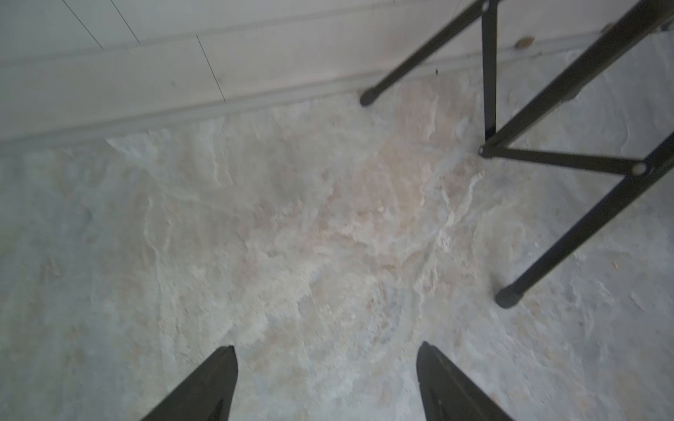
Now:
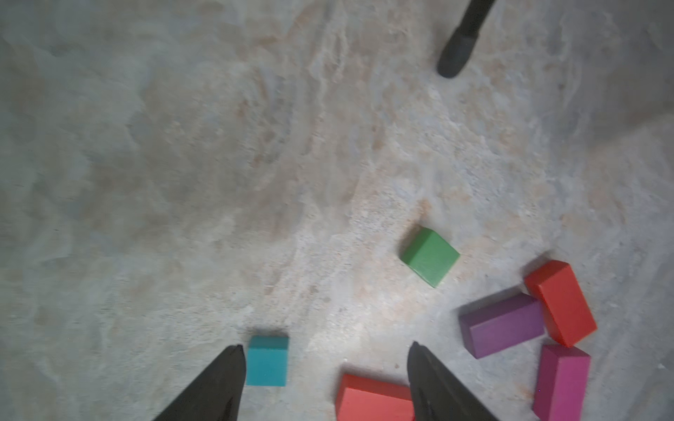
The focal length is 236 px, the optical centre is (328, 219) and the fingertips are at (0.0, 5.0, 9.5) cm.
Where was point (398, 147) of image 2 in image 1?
[472, 347]
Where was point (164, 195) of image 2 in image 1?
[309, 354]
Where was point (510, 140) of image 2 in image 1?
[552, 357]
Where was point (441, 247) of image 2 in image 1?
out of view
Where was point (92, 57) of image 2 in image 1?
[289, 260]
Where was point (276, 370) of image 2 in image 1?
out of view
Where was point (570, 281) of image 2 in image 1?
out of view
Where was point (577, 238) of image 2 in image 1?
out of view
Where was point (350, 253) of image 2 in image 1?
out of view
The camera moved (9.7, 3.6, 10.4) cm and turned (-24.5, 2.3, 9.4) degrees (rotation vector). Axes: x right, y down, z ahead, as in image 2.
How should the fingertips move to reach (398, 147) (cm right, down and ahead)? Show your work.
In image 1: (472, 347)
Lens distortion: small, but non-square pixels can throw off triangulation
Depth: about 17.2 cm
Right of the camera: about 5.2 cm
Down from the camera: about -5.0 cm
Offset = (right, down, depth) - fingertips = (5.2, -5.0, 17.2) - (0.0, 5.0, 9.5) = (5.2, -10.0, 7.7) cm
Is that point where the fingertips would close? no
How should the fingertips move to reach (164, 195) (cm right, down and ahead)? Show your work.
In image 1: (309, 354)
Lens distortion: small
Corrected for the turn = (309, 354) rotated by (24.5, -2.3, -9.4) degrees = (314, 243)
Shift in x = 314 - 164 = 150 px
Pixels from centre = 314 - 328 = -14 px
Depth = (focal length * move right - pixels from centre * move ahead) / shift = (236 * 9.7 - (-14) * 10.4) / 150 = (2289.2 - (-145.6)) / 150 = 2434.8 / 150 = 16.2 cm
Right of the camera = (x - centre x) * depth / focal length = (164 - 328) * 16.2 / 236 = -11.3 cm
Down from the camera = (y - centre y) * depth / focal length = (195 - 219) * 16.2 / 236 = -1.6 cm
Offset = (right, down, depth) - fingertips = (-11.3, -1.6, 16.2) - (0.0, 5.0, 9.5) = (-11.3, -6.6, 6.7) cm
Is that point where the fingertips would close? no
